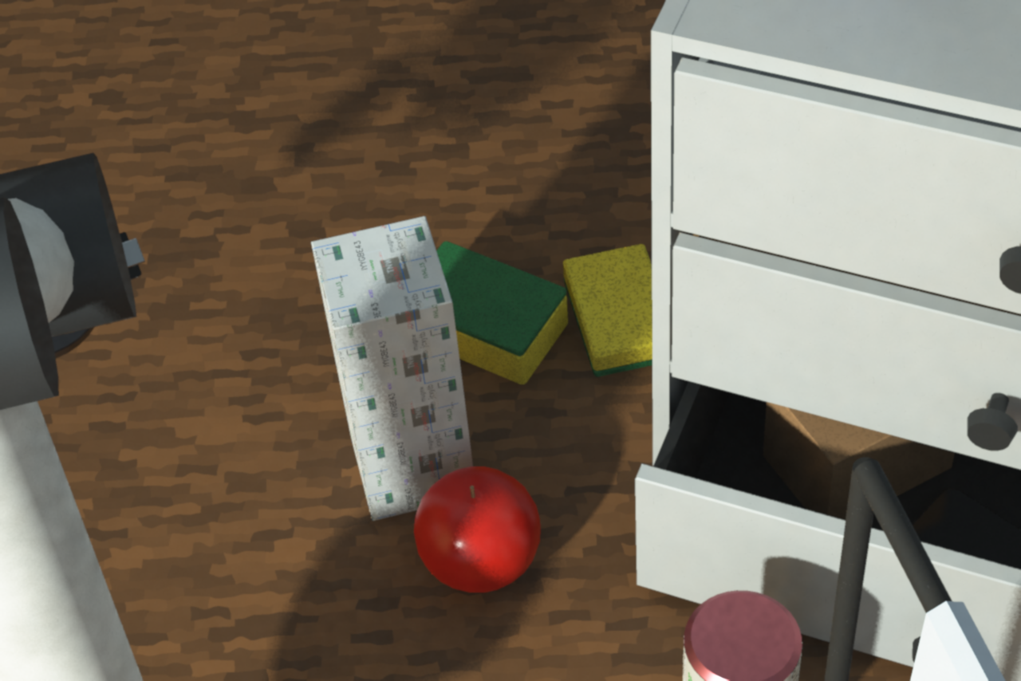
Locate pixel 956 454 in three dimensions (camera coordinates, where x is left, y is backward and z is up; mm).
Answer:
(-295, -1310, -76)

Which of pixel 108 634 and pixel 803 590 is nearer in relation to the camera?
pixel 108 634

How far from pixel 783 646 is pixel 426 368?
0.907 ft

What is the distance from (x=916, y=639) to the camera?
115.2 cm

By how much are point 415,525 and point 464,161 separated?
36.8 centimetres

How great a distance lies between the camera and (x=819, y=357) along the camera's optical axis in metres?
1.13

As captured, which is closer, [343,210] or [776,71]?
[776,71]

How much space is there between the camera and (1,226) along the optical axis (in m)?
0.77

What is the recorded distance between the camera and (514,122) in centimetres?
154.8

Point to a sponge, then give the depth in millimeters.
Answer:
(502, 312), 1377 millimeters

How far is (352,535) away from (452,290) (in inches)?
7.59

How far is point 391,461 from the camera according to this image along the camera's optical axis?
4.182 ft

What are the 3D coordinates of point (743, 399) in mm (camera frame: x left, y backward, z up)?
(-158, -1349, -40)

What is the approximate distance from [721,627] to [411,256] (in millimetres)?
288

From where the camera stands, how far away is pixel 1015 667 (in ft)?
3.85

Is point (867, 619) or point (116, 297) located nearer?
point (116, 297)

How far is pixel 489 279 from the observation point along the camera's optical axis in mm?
1397

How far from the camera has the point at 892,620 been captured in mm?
1184
